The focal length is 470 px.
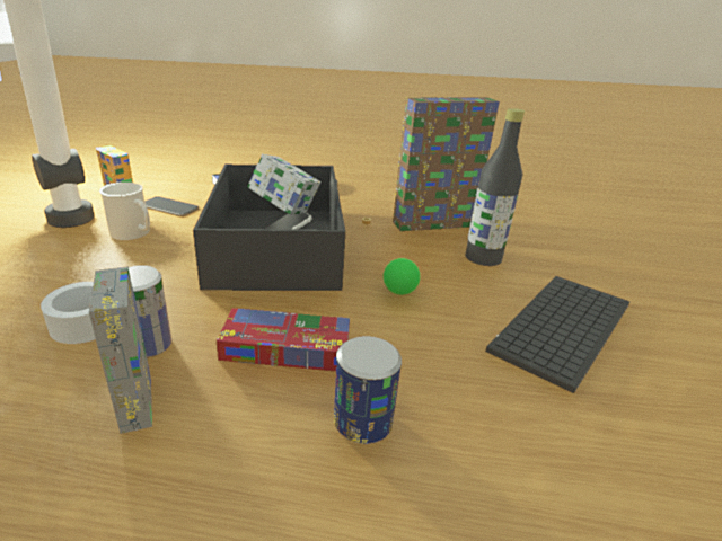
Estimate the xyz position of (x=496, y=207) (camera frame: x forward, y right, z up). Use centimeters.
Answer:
(93.1, 25.8, 12.0)

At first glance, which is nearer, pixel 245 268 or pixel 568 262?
pixel 245 268

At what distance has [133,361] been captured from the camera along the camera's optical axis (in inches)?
19.98

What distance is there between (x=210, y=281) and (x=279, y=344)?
0.797ft

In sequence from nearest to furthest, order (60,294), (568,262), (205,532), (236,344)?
(205,532)
(236,344)
(60,294)
(568,262)

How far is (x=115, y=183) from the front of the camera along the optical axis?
3.360 feet

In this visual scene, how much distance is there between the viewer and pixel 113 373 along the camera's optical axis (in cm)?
50.5

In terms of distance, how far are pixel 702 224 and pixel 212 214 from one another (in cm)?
120.0

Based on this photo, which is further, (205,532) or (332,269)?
(332,269)

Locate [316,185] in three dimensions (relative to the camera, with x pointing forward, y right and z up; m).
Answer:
(0.961, -0.092, 0.174)

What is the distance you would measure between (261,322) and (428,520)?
351 mm

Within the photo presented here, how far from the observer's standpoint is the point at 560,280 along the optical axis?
926mm

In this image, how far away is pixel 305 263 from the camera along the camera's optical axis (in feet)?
2.729

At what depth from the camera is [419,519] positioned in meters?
0.493

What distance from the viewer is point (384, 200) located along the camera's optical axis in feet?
4.235

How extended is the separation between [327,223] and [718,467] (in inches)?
31.64

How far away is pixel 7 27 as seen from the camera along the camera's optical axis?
1.032m
